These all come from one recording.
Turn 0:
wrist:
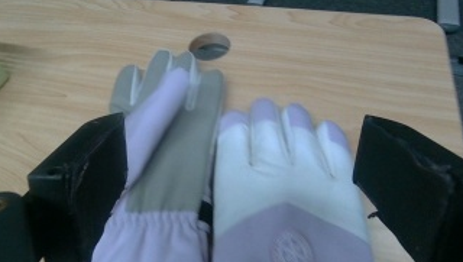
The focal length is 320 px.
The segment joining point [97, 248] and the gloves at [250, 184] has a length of 0.116 meters.
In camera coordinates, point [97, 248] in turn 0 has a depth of 0.216 meters.
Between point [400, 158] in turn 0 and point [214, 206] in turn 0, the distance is 0.171 meters.
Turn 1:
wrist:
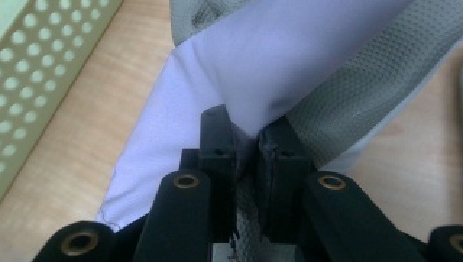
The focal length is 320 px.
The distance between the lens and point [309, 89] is 0.086 meters.
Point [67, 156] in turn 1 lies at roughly 0.248 meters from the camera.
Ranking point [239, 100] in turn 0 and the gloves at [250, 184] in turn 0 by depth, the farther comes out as point [239, 100] in turn 0.
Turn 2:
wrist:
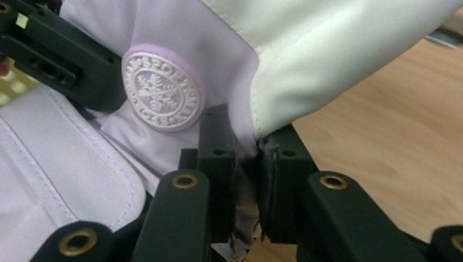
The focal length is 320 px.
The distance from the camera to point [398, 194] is 0.224 meters.
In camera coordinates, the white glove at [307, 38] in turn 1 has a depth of 0.074 meters.
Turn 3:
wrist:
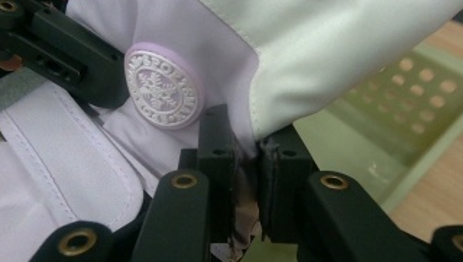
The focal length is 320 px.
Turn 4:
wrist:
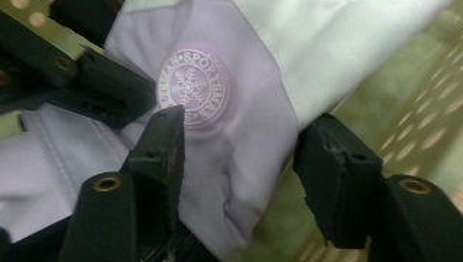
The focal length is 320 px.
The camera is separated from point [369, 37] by 0.095 meters.
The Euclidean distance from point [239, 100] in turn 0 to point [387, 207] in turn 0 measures 0.243 meters.
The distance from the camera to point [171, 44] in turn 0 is 0.380 meters.
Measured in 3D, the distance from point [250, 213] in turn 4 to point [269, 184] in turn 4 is 0.010 meters.
